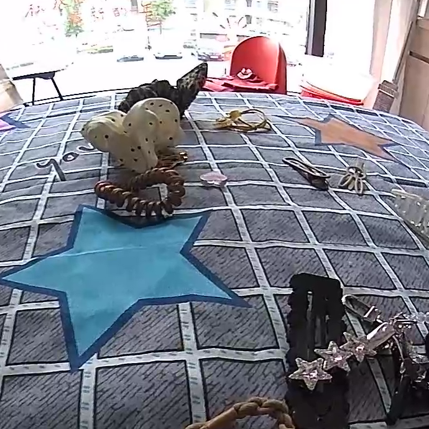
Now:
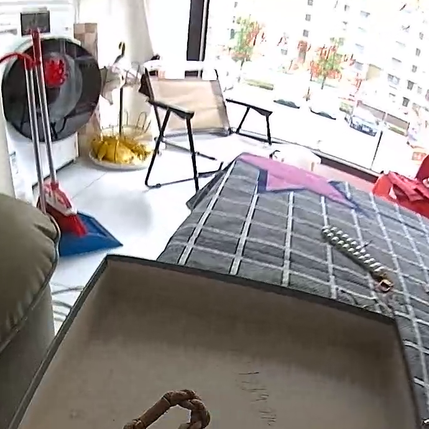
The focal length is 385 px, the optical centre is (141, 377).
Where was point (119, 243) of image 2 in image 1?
out of view
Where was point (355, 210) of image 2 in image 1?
[10, 129]
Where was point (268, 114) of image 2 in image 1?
[52, 75]
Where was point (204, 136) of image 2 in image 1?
hidden
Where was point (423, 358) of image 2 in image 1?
out of view
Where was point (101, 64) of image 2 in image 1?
out of view
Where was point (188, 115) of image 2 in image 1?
out of view
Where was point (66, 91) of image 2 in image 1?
out of view
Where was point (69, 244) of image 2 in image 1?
out of view
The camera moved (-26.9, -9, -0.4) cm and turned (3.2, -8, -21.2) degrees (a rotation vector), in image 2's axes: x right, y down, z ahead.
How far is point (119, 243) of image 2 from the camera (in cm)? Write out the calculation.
Match in image 1: out of view, so can't triangulate
Depth by eye ≈ 126.4 cm
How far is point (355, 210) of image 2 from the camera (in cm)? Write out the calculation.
Match in image 1: (10, 129)
Lens distortion: too large to triangulate
Depth by eye ≈ 41.1 cm
